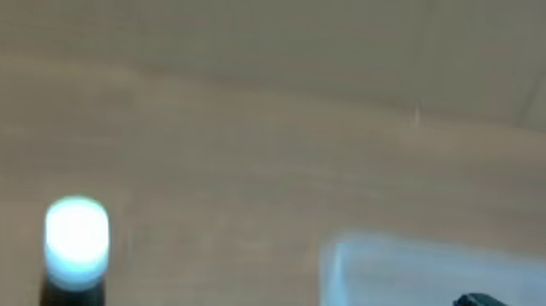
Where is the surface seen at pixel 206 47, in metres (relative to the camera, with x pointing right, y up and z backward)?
(-0.073, 0.114, -0.627)

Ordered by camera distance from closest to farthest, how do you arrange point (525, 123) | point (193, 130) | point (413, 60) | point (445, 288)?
point (445, 288) < point (193, 130) < point (413, 60) < point (525, 123)

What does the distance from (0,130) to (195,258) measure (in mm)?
215

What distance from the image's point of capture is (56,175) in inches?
17.85

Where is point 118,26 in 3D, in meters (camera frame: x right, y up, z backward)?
(-0.165, 0.136, -0.602)

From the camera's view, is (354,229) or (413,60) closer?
(354,229)

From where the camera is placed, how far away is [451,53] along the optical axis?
2.156ft

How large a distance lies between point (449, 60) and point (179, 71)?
0.290 m

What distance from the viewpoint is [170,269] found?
404mm

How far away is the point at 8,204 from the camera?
41.3 centimetres

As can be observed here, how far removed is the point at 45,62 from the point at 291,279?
1.185 feet

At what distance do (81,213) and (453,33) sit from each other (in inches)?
19.33

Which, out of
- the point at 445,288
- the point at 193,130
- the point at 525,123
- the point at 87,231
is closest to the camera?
the point at 87,231

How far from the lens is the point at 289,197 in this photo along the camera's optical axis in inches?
19.91

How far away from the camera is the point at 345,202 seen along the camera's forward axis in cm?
51.7

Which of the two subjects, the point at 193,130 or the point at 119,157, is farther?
the point at 193,130

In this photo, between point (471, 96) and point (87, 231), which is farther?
point (471, 96)

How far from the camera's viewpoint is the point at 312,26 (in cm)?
62.4

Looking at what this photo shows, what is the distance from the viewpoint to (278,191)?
1.670 ft

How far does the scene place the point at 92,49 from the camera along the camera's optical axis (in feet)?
2.015

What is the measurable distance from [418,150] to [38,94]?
0.382 meters

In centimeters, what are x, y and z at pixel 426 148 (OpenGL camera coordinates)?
(15.0, 0.6, -62.6)

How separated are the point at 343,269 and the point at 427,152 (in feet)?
1.083
